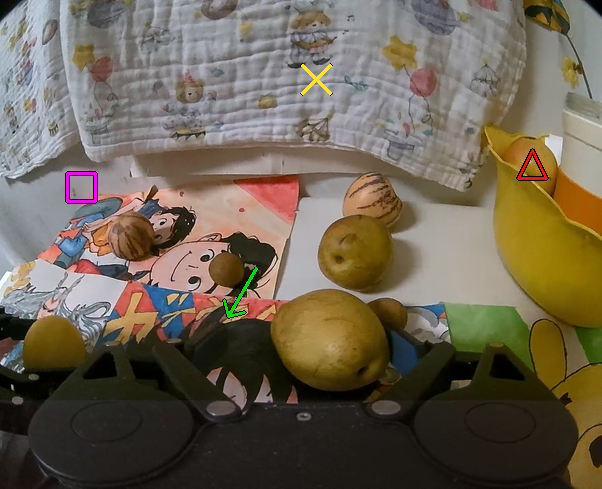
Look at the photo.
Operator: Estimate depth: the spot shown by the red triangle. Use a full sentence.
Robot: In camera coordinates, the spot shown by the red triangle has a depth of 15.6 centimeters.
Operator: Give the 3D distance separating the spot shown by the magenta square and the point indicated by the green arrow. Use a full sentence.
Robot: The distance of the spot shown by the magenta square from the point indicated by the green arrow is about 39.6 centimeters.
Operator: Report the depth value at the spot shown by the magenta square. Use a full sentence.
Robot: The camera is separated from the spot shown by the magenta square by 35.4 centimeters.
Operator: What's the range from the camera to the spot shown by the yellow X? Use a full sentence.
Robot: The camera is separated from the spot shown by the yellow X by 20.6 centimeters.
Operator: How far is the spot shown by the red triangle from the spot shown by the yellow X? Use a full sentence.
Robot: A straight line from the spot shown by the red triangle to the spot shown by the yellow X would be 19.2 centimeters long.
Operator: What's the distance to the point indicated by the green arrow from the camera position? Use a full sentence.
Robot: The point indicated by the green arrow sits 19.5 centimeters from the camera.
